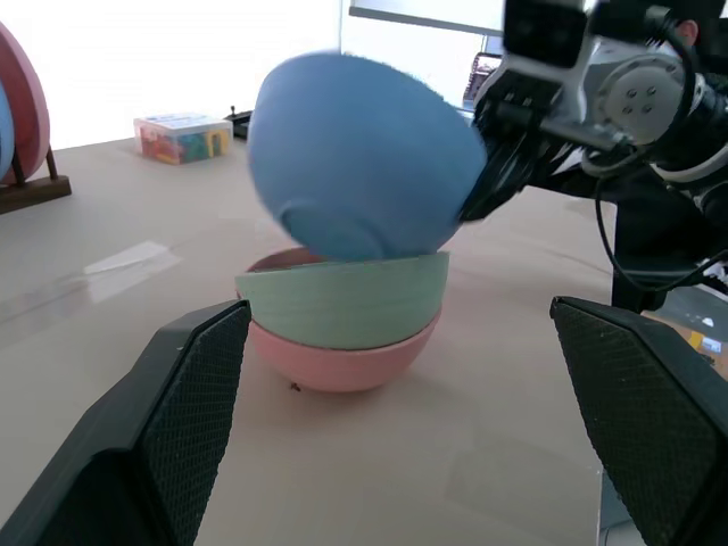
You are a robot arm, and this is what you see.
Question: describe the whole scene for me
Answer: A wrist or gripper camera looks across a light tabletop at a pink bowl with a green bowl sitting in it, while another robot arm holds a tilted blue bowl just above them. Two dark gripper fingers show at the lower left and right edges. Behind the bowls are a clear box with colorful contents and, at the left, part of a rack holding pink and blue dishes.

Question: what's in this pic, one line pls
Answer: A robot arm is holding a blue bowl over a green bowl nested in a pink one on a light table.

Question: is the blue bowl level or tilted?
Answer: It's tilted.

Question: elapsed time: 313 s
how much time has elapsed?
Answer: 313 s have elapsed.

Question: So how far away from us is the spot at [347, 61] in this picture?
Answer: around 20cm

